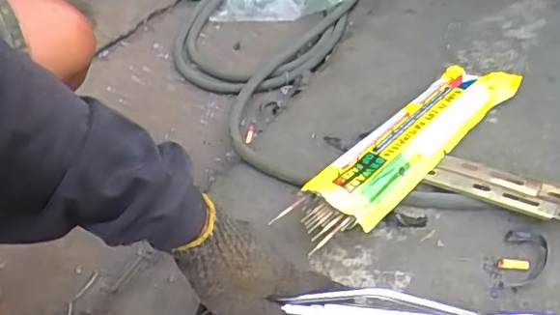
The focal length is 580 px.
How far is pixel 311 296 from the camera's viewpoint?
1.567ft

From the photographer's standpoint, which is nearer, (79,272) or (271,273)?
(271,273)

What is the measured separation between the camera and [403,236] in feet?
1.898

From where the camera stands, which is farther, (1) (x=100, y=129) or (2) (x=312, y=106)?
(2) (x=312, y=106)

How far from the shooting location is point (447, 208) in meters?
0.593

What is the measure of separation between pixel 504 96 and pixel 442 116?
0.365 ft

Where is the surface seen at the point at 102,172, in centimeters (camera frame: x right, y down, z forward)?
(-11.3, 1.0, 36.6)

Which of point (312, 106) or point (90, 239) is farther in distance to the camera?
point (312, 106)

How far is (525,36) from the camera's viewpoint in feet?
2.653

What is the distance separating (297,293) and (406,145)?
22.1 cm

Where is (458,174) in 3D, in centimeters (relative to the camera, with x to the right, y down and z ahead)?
(18.7, 1.8, 60.6)

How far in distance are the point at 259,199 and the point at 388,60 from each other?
0.284 meters

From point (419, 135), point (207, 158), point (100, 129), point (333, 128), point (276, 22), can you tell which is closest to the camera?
point (100, 129)

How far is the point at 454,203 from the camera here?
59.2cm

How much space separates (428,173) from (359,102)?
0.162m

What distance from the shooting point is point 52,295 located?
63.8 cm

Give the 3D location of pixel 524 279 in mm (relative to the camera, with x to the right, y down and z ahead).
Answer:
(222, 111, 522)

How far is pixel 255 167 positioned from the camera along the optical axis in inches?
26.54

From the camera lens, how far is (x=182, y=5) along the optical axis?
102.5 centimetres

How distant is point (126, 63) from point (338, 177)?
18.81 inches

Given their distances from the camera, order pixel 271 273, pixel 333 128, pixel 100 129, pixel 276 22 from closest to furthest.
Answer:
pixel 100 129, pixel 271 273, pixel 333 128, pixel 276 22

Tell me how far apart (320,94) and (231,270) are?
38.7cm

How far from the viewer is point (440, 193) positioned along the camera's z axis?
1.958ft
